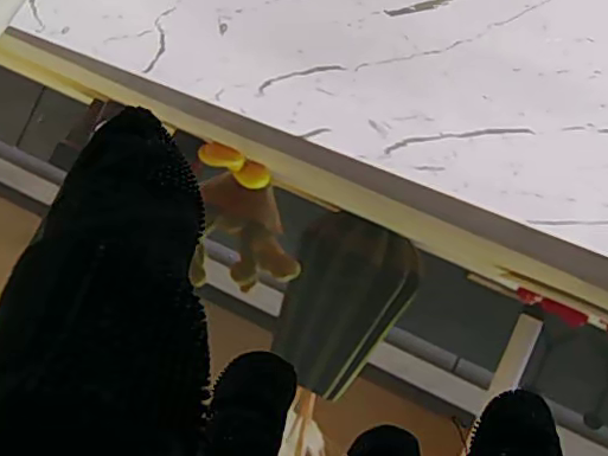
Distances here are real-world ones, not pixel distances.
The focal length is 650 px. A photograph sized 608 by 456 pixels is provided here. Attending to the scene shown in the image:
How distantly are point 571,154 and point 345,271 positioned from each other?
406 mm

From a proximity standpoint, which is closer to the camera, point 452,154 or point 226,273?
point 452,154

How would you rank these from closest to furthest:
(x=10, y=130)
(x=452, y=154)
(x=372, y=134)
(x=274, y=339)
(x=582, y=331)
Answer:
(x=452, y=154) → (x=372, y=134) → (x=582, y=331) → (x=274, y=339) → (x=10, y=130)

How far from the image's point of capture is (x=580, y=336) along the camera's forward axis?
0.613 meters

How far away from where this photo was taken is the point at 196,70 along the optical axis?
1.402ft

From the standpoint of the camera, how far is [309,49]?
32.0cm

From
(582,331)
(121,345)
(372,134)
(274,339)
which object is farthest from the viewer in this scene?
(274,339)

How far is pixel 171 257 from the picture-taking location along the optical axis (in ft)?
0.259

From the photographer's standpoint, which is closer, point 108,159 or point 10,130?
point 108,159

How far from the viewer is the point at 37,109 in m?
0.824

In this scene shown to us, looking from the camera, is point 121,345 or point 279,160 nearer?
point 121,345

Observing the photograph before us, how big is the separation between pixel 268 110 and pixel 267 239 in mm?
286

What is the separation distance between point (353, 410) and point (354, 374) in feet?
0.114

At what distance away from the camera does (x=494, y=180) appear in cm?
34.9

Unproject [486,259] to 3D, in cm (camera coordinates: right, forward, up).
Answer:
(18.3, 64.1, -3.2)

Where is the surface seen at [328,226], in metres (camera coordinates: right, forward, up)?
(0.027, 0.689, 0.001)

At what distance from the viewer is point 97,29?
452 millimetres

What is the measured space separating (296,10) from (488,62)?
9.0cm

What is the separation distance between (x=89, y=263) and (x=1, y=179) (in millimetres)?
820

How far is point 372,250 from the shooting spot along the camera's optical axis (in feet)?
2.208

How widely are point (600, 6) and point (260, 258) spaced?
53.3 centimetres

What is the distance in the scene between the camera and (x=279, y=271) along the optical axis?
0.692 m

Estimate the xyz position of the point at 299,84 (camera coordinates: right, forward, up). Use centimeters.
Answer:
(-0.2, 36.8, 8.1)
